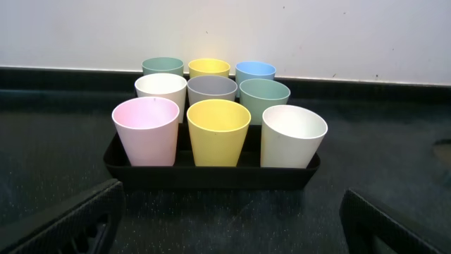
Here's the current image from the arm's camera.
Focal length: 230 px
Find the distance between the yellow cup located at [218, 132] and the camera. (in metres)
0.243

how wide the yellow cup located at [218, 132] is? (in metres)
0.066

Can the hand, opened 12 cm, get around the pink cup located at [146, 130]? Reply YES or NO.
YES

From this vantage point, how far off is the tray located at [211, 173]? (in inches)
10.5

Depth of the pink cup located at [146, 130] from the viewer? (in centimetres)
23.6

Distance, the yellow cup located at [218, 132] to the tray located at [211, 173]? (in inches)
2.1

